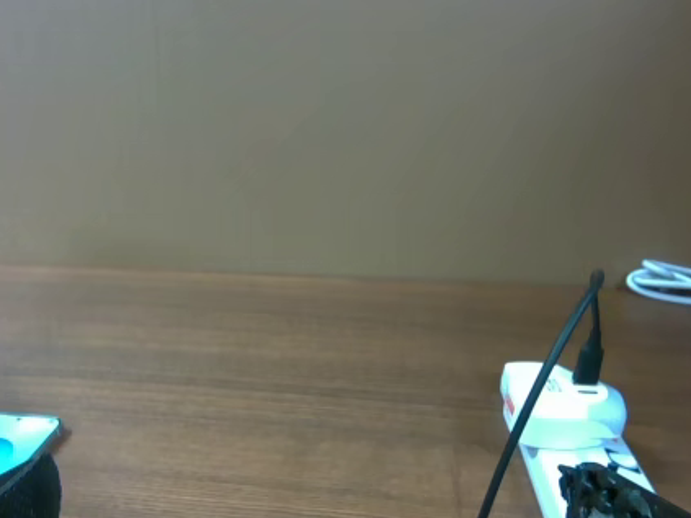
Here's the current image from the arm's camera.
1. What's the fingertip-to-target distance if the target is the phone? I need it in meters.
0.353 m.
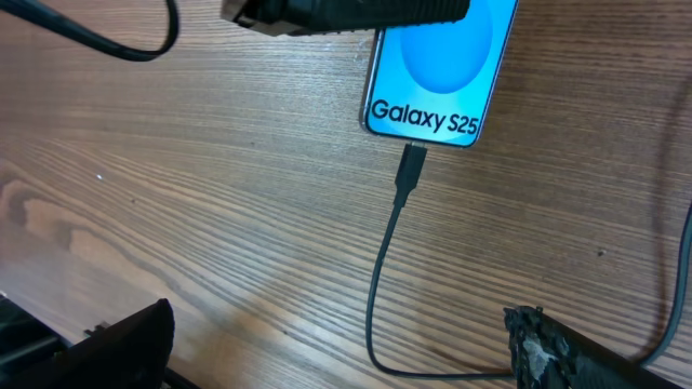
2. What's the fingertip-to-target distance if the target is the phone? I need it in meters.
0.118 m.
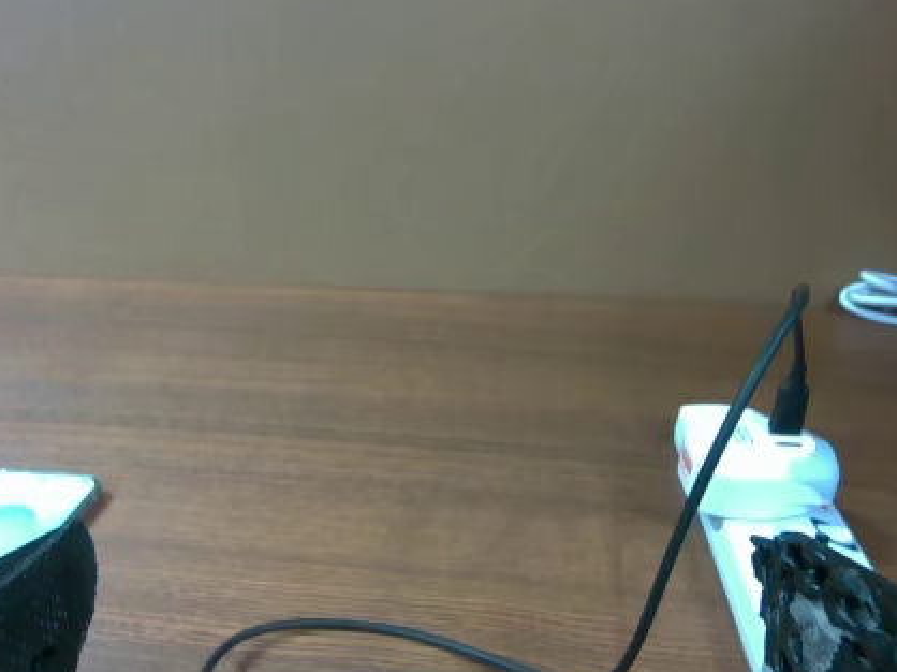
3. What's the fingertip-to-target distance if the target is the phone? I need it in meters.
0.357 m.
